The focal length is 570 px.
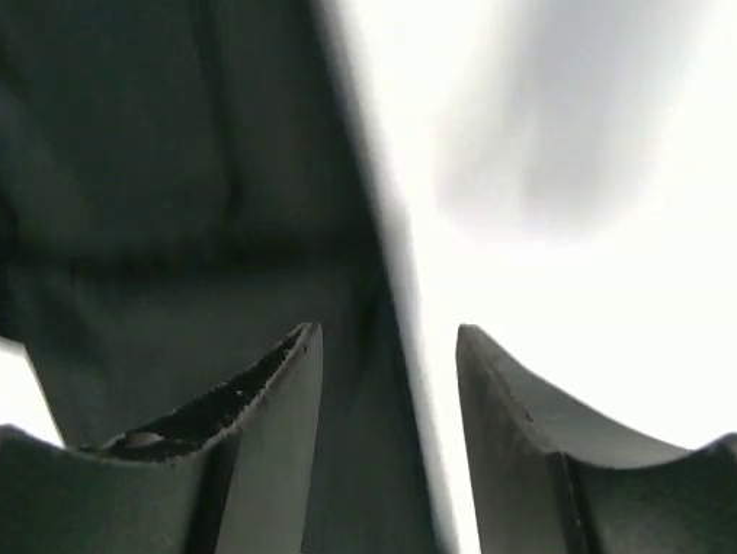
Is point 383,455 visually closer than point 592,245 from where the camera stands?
No

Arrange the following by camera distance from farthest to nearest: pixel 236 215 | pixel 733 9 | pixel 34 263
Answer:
pixel 34 263, pixel 236 215, pixel 733 9

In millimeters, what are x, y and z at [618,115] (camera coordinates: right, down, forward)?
(76, -49, 167)

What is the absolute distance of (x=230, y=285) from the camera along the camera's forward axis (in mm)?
255

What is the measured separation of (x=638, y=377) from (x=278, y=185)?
0.151m

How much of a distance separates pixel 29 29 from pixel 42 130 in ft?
0.154

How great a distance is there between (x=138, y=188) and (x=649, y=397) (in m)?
0.232

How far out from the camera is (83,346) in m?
0.334

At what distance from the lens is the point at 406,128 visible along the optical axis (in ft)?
0.659

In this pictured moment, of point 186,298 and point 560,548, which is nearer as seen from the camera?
point 560,548

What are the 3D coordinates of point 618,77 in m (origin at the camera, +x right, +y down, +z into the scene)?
(0.074, -0.059, 0.163)

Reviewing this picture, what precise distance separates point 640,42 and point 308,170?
0.119 meters

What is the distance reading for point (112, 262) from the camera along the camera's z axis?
290mm

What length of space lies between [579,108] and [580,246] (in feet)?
0.148

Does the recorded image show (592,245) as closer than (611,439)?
No

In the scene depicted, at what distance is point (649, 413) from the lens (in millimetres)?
195

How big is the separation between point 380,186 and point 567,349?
0.092 metres

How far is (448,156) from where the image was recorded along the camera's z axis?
19.7 cm

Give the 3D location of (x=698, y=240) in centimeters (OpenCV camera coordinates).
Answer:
(10.2, -1.1, 16.9)

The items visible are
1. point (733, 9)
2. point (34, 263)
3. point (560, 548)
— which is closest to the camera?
point (560, 548)

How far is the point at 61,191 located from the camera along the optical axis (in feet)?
0.951

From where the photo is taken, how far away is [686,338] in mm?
180

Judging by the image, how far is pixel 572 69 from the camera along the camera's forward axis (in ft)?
0.554
